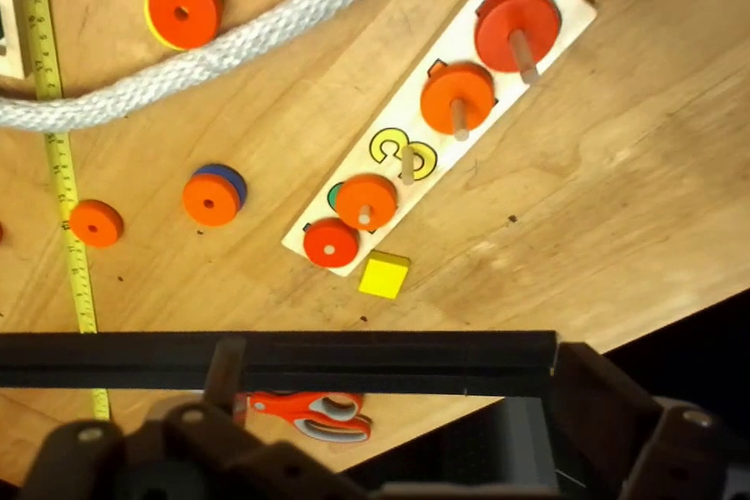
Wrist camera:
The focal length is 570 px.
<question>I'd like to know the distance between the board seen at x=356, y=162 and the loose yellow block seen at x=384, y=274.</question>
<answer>9.3 cm.</answer>
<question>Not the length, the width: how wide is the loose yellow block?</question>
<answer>2.9 cm.</answer>
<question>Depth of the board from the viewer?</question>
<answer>34.1 cm.</answer>
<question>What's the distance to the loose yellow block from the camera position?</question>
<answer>40.2 cm.</answer>
